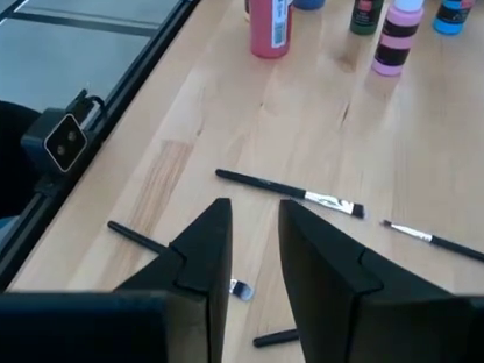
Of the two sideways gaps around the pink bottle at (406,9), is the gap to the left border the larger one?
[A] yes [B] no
[A] yes
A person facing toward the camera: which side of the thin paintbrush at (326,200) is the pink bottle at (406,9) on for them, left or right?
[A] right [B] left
[B] left
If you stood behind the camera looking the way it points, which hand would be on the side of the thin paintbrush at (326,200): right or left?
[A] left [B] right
[B] right
